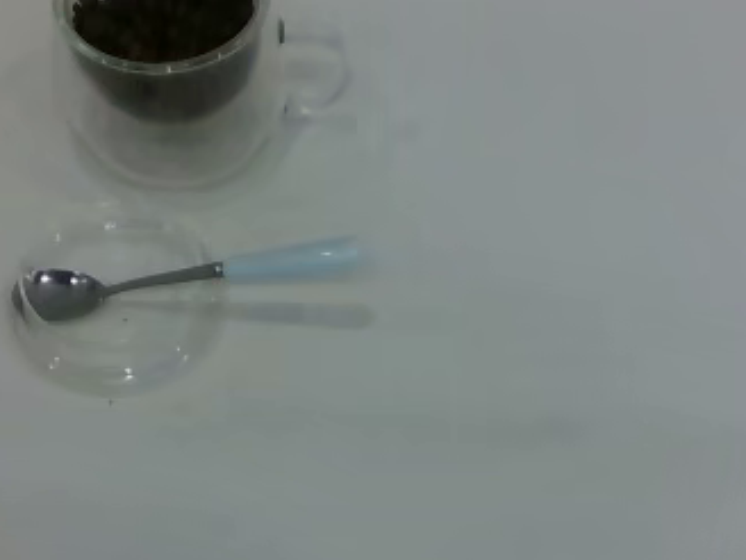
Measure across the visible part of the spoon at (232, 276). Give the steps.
True size ≈ 14.6 cm
Edge pixels: (14, 299), (358, 263)
Size in the image = √((358 − 14)² + (299 − 263)²) = 346 px
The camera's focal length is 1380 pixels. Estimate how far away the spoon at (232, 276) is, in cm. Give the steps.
Depth = focal length × true size / size in the image = 1380 × 14.6 / 346 = 58.2 cm
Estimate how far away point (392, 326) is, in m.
0.578
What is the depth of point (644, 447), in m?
0.549
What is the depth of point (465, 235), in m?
0.604
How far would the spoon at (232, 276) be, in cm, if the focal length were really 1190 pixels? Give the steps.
Depth = focal length × true size / size in the image = 1190 × 14.6 / 346 = 50.2 cm
